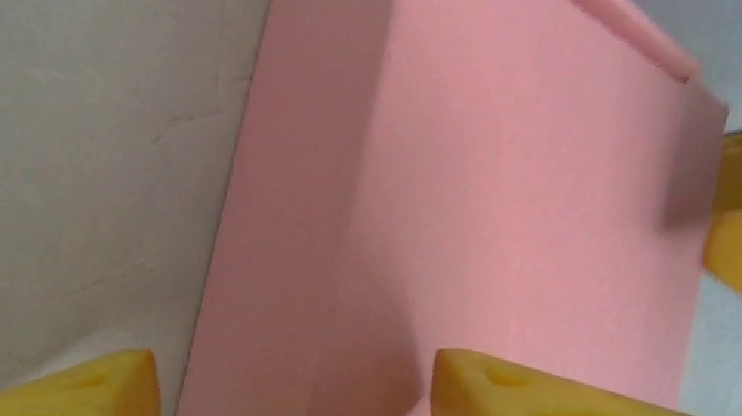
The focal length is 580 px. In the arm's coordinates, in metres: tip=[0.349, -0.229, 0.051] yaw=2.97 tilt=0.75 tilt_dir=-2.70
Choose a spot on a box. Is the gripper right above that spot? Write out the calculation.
Box: at (520, 175)
Going straight down, the gripper lands at: (294, 381)
Offset right in the picture ≈ 0.047 m
Offset up in the picture ≈ 0.032 m
Picture right, in the arm's axes = (cos(yaw), sin(yaw)) = (cos(2.97), sin(2.97)) = (-0.985, 0.171)
Picture up, in the arm's axes = (-sin(yaw), cos(yaw)) = (-0.171, -0.985)
Move = offset right × picture right + offset up × picture up = 0.047 × (-0.985, 0.171) + 0.032 × (-0.171, -0.985) = (-0.052, -0.023) m
Goal = tip + move = (0.349, -0.229) + (-0.052, -0.023) = (0.297, -0.252) m
Distance to move = √((-0.052)² + (-0.023)²) = 0.057 m
Lined up (within 0.02 m)? 0.057 ≥ 0.02, so no
